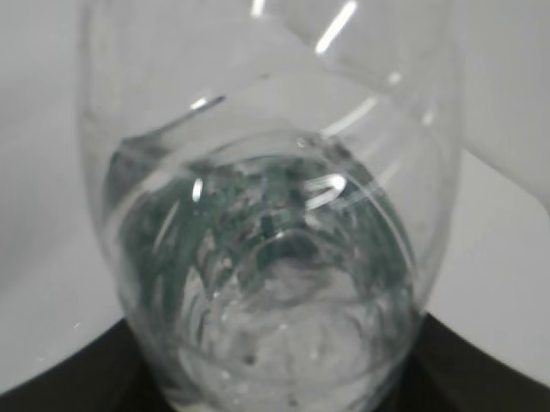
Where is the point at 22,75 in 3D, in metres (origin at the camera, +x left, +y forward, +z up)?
(0.184, 0.307, 0.082)

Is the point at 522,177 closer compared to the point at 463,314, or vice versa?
the point at 463,314

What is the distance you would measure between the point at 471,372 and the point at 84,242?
0.761 feet

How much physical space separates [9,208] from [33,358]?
8.9cm

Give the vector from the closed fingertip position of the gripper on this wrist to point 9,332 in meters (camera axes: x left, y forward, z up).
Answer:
(0.129, 0.086, -0.044)

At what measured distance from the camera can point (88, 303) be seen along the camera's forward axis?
23.0 centimetres

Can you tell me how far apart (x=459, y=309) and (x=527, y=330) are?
6.7cm

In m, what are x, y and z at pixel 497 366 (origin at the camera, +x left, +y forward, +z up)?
(-0.037, 0.071, -0.030)

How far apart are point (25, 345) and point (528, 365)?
13.04 inches

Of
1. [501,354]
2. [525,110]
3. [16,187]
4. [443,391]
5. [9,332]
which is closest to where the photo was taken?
[443,391]

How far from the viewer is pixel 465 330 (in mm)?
312

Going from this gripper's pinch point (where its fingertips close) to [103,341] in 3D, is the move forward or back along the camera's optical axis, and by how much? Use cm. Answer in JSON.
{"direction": "back", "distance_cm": 4.2}

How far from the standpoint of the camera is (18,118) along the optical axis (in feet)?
0.930

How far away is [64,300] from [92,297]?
0.044ft

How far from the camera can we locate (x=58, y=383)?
0.065 m

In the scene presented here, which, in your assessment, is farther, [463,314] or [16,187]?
[463,314]

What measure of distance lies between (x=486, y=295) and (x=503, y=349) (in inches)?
1.72

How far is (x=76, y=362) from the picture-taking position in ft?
0.237

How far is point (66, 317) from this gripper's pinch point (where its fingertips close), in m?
0.153

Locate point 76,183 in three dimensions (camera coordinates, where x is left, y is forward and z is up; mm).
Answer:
(128, 271, 4)

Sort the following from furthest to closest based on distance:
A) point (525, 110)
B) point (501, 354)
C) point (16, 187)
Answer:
point (525, 110) → point (501, 354) → point (16, 187)

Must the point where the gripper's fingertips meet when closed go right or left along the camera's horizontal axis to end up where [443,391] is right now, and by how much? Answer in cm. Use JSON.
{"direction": "right", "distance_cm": 2.6}

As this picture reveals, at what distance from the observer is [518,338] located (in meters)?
0.333

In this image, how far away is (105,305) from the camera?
23.2 cm

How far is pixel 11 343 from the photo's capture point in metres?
0.205

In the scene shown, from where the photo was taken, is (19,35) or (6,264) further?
(19,35)

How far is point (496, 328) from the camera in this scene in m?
0.330
